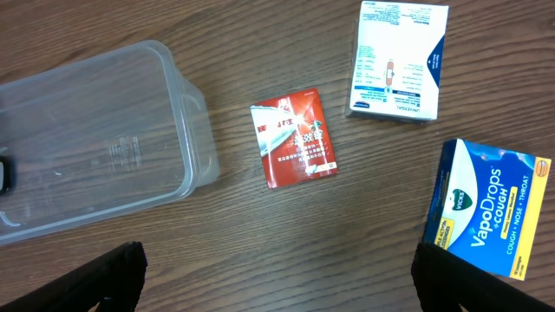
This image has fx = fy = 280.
* **the red packet at pixel (293,137) width:** 7 cm
* **Euclidean distance the white box at pixel (397,61) to the red packet at pixel (293,137):** 12 cm
* **the red packet at pixel (293,137) distance from lens:** 28 cm
